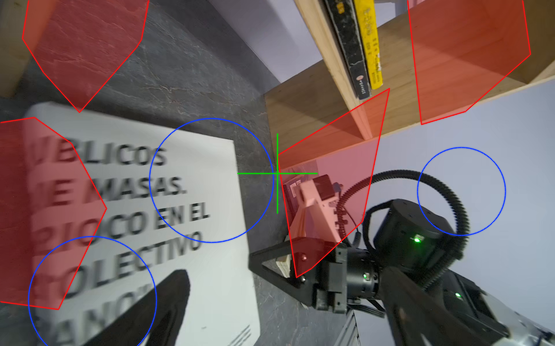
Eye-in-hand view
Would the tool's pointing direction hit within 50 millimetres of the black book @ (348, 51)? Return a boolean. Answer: false
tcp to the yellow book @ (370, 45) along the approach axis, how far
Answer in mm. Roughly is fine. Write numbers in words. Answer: one hundred nineteen millimetres
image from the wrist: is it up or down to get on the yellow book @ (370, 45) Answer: up
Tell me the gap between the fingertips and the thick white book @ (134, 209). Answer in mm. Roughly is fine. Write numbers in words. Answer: one hundred forty-four millimetres
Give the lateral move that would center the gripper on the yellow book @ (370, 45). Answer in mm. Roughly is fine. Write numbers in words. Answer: seventy-three millimetres to the right
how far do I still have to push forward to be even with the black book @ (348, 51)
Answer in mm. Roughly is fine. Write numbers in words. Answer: one hundred eleven millimetres
